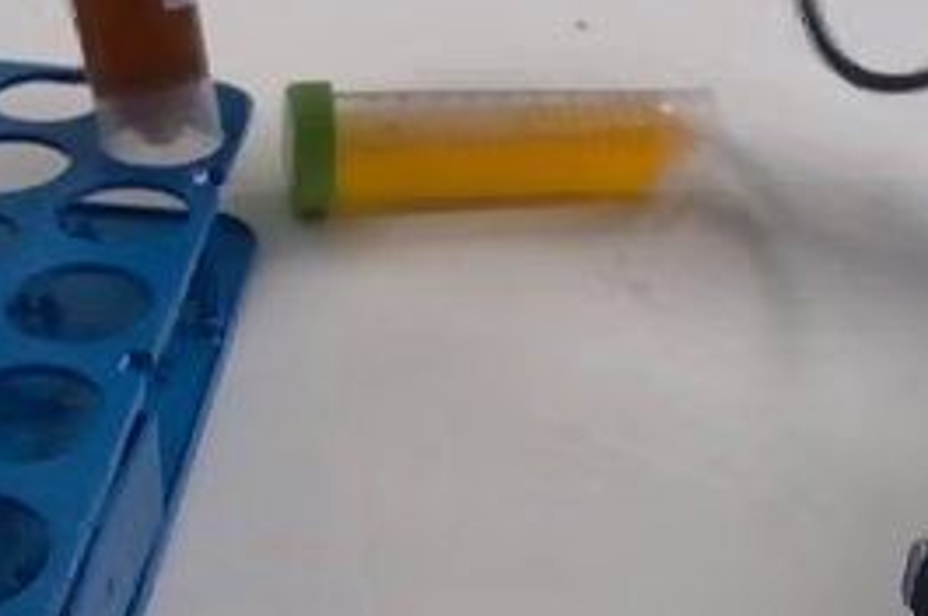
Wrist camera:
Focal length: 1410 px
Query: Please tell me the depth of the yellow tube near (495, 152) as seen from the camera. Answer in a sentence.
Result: The yellow tube near (495, 152) lies at roughly 37 cm from the camera.
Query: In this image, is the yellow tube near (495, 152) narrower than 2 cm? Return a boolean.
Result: False
